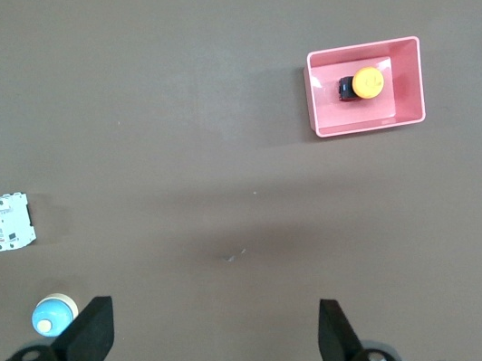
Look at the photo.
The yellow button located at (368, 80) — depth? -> About 43.6cm from the camera.
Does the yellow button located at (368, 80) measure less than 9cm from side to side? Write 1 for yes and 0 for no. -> 1
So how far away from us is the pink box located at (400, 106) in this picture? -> It's 50.7cm away.
